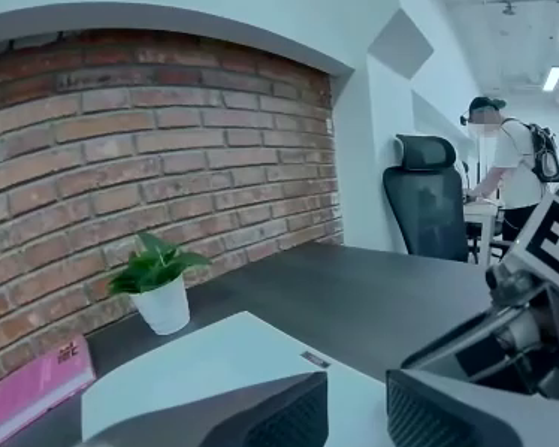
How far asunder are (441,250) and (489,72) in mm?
3780

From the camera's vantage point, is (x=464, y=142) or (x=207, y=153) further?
(x=464, y=142)

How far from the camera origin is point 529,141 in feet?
2.382

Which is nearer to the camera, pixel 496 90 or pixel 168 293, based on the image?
pixel 168 293

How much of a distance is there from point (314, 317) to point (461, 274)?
0.341 meters

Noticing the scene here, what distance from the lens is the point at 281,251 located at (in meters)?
0.769

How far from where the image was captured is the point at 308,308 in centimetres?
39.8

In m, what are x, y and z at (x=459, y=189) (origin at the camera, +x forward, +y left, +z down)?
(0.842, -0.827, -0.195)

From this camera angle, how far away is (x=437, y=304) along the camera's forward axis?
303 millimetres

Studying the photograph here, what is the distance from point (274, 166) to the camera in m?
0.756

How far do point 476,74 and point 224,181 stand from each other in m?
4.161

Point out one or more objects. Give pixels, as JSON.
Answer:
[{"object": "person", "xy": [501, 175]}]

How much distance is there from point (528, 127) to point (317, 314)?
1.532 meters

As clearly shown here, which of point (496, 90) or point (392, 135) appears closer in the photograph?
point (392, 135)

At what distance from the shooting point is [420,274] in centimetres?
42.1

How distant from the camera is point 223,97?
64.0 cm

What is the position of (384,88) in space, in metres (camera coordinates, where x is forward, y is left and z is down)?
(0.796, -0.389, -0.567)

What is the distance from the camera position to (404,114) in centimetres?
88.4
